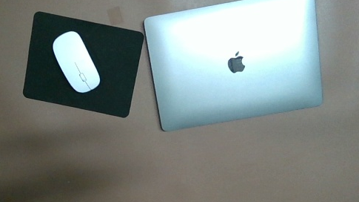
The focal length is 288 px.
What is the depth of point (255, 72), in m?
0.522
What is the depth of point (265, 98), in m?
0.530
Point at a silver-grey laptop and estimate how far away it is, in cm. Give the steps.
Pixel: (238, 62)
Edges: (153, 74), (318, 46)
Size in the image = √((318 - 153)² + (74 - 46)²) = 167 px
Actual size ≈ 30.1 cm
Depth = focal length · actual size / size in the image = 288 · 30.1 / 167 = 51.9 cm
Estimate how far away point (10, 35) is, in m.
0.532
